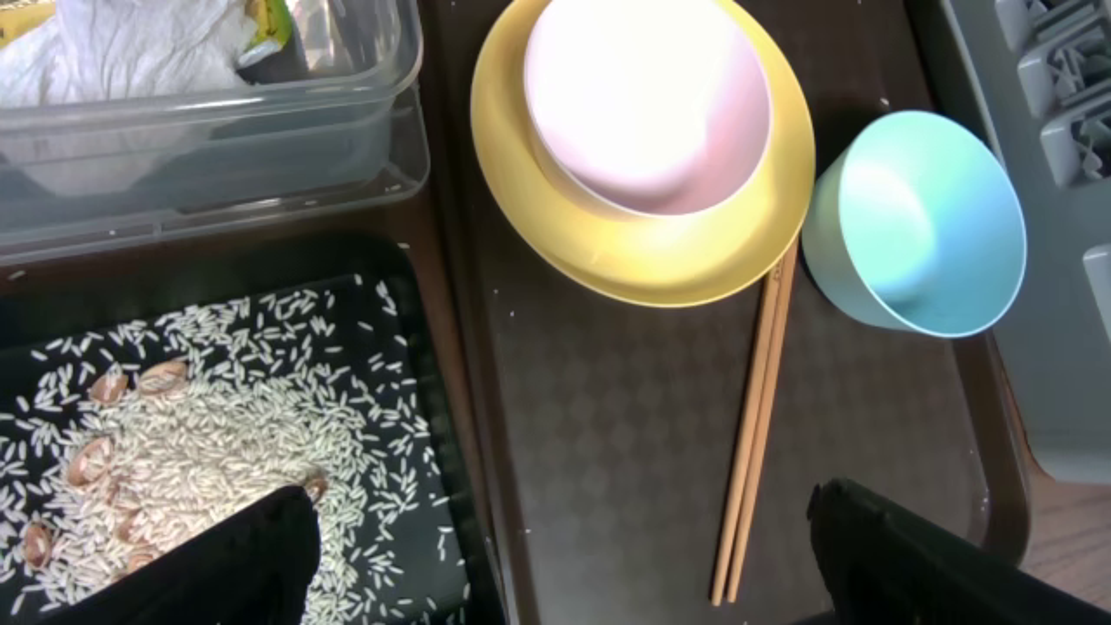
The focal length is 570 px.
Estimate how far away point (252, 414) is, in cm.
23.6
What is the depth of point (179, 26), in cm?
22.1
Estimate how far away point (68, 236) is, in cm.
22.7
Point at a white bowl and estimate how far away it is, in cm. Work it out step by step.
Position in the image: (646, 78)
Edge pixels: (528, 108), (771, 108)
Apparent span = 771 - 528 = 243 px
Real span ≈ 12.5 cm
Distance = focal length * real span / apparent span = 570 * 12.5 / 243 = 29.3 cm
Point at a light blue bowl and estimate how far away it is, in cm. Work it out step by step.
Position in the image: (912, 228)
Edge pixels: (813, 201), (1024, 243)
Apparent span = sqrt((1024 - 813)^2 + (243 - 201)^2) = 215 px
Real span ≈ 11.7 cm
Distance = focal length * real span / apparent span = 570 * 11.7 / 215 = 31.0 cm
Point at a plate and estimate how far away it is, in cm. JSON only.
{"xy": [681, 261], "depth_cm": 29.6}
